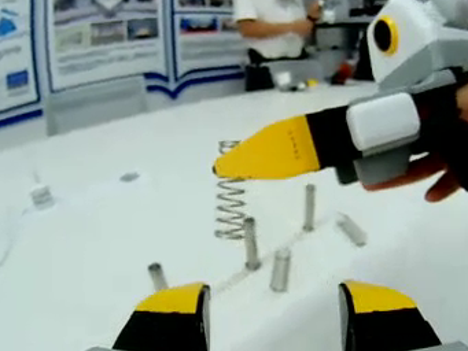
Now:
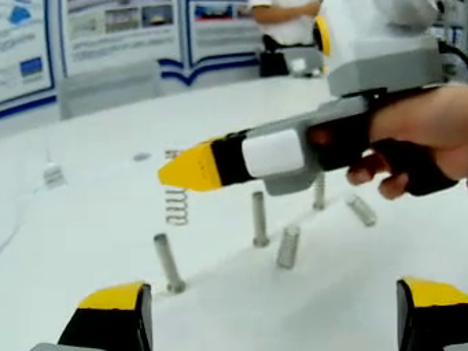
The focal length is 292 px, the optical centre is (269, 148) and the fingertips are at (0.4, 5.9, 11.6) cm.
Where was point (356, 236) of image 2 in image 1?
[347, 256]
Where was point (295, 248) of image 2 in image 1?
[287, 271]
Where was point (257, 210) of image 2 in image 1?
[249, 234]
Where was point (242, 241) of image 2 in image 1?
[233, 267]
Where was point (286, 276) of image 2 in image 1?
[278, 299]
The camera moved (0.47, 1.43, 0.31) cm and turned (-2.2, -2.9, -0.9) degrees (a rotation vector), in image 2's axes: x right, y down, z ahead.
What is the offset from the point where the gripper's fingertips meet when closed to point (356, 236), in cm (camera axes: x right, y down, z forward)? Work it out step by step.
Same point in image 1: (347, 256)
Lens distortion: too large to triangulate
Depth by eye ≈ 28.5 cm
Right of the camera ≈ 9.0 cm
Down from the camera ≈ 9.2 cm
Offset = (right, down, depth) - fingertips = (9.0, 9.2, 28.5) - (0.4, 5.9, 11.6) = (8.6, 3.3, 16.9) cm
Between the fingers? no
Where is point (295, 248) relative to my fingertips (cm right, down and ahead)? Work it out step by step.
Same point in image 1: (287, 271)
Lens distortion: too large to triangulate
Depth by eye ≈ 26.8 cm
Right of the camera ≈ 2.5 cm
Down from the camera ≈ 9.7 cm
Offset = (right, down, depth) - fingertips = (2.5, 9.7, 26.8) - (0.4, 5.9, 11.6) = (2.1, 3.8, 15.2) cm
Between the fingers? no
